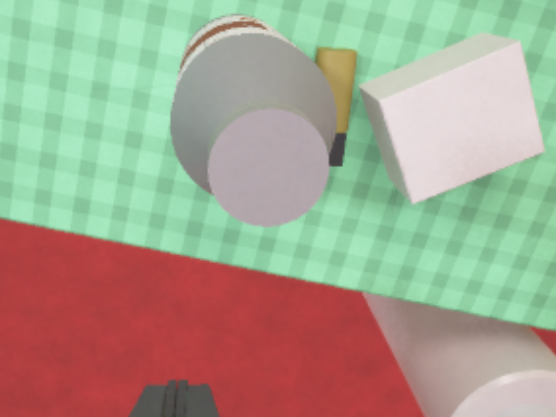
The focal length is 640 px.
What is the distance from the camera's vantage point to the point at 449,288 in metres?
0.364

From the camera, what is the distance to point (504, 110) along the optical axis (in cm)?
28.9

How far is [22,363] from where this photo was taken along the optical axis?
3.658 feet

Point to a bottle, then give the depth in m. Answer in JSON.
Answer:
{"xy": [255, 138], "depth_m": 0.157}

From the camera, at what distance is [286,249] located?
1.132 ft

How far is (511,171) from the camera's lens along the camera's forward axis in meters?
0.344

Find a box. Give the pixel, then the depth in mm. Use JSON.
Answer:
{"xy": [455, 116], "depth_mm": 288}

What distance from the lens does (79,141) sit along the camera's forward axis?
31.3cm

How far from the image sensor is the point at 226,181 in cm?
16.0

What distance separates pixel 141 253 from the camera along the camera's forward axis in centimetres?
106.9

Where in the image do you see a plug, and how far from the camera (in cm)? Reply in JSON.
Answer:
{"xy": [341, 85], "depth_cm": 30.3}
